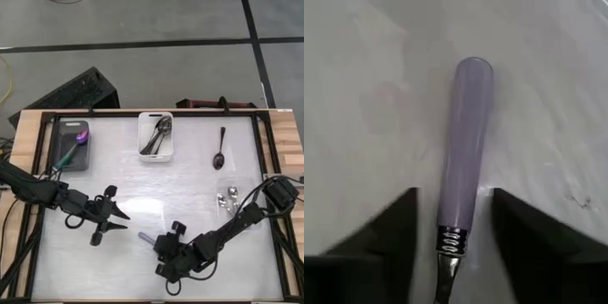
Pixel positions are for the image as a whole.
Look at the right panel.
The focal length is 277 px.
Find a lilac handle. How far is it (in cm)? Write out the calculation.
Position in the image: (465, 135)
Endpoints: (449, 141), (482, 145)
Size in pixels = √((482 − 449)² + (145 − 141)²) = 33 px
Physical size ≈ 1.2 cm
Distance from the camera = focal length × physical size ÷ size in pixels = 277 × 1.2 ÷ 33 = 10.1 cm
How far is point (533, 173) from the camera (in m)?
0.10
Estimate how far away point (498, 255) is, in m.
0.09
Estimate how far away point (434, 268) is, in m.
0.09
